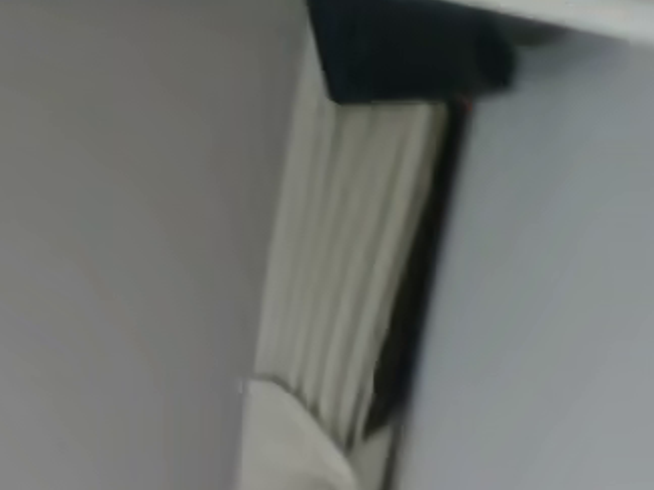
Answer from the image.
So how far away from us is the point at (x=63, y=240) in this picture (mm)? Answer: roughly 1327mm
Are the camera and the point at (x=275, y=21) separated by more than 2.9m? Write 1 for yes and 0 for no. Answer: 0
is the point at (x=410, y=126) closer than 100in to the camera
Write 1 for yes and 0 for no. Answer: 1
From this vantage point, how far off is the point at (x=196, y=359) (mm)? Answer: roughly 1356mm
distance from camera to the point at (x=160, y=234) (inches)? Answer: roughly 53.0in
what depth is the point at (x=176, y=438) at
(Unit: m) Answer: roughly 1.355m
